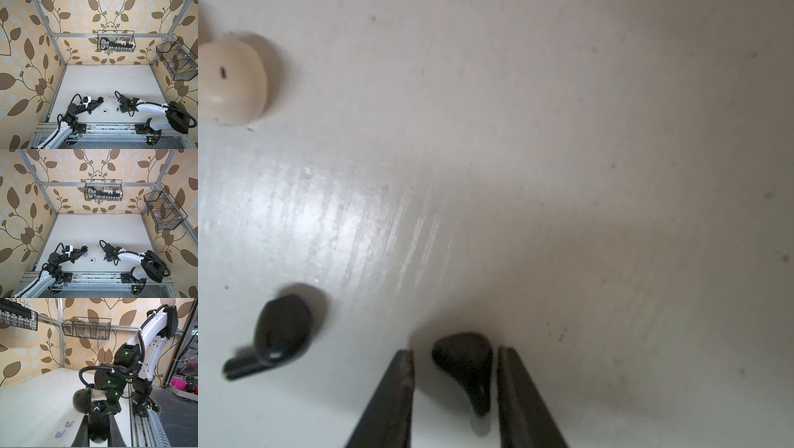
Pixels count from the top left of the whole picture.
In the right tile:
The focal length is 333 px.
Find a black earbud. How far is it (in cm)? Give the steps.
Location: (465, 363)
Edges: (456, 381), (492, 352)
Apparent size = √((492 - 456)² + (381 - 352)²) = 46 px
Physical size ≈ 1.3 cm
Depth = focal length × physical size / apparent size = 333 × 1.3 / 46 = 9.4 cm
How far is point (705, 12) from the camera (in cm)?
8.0
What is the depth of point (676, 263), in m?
0.091
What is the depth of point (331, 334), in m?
0.098
